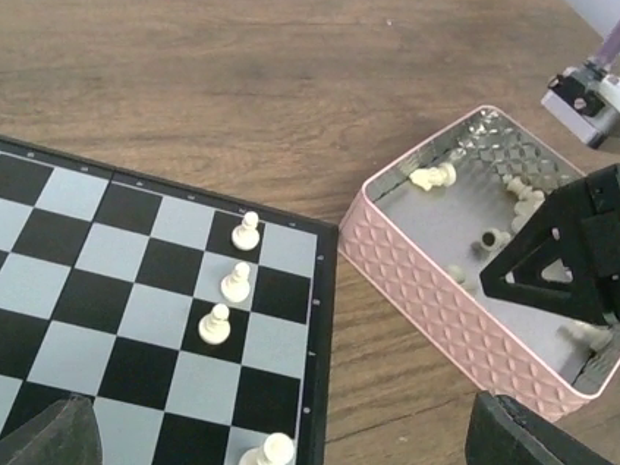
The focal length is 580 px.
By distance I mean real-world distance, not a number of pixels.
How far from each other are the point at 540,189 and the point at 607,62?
6.75 inches

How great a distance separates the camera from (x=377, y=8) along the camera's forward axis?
0.58 meters

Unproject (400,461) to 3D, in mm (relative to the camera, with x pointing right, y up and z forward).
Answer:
(47, -118, 300)

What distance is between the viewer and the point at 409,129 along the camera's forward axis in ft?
1.56

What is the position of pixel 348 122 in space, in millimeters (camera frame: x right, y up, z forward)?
(30, 87, 456)

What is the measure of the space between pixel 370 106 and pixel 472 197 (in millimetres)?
113

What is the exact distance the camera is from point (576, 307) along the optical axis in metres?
0.27

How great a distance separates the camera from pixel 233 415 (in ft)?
0.89

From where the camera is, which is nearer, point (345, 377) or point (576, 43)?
point (345, 377)

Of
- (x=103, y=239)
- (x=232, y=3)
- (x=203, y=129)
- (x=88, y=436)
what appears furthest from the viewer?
(x=232, y=3)

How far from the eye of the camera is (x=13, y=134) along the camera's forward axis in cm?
35.1

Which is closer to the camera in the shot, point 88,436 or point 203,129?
point 88,436

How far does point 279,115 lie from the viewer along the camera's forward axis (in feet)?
1.44

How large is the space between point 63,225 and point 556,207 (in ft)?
0.83

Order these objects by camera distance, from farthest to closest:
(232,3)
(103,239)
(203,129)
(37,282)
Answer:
(232,3)
(203,129)
(103,239)
(37,282)

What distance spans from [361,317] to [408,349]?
1.30 inches

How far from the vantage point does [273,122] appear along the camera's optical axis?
1.411 ft

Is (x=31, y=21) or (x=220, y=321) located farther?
(x=31, y=21)

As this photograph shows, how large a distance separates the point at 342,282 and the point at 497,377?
0.10 meters

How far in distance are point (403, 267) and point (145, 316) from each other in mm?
148

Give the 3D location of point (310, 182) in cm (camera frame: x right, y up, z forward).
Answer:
(0.0, 3.5, 40.3)

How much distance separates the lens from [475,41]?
0.60 metres

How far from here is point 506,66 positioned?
1.925 feet
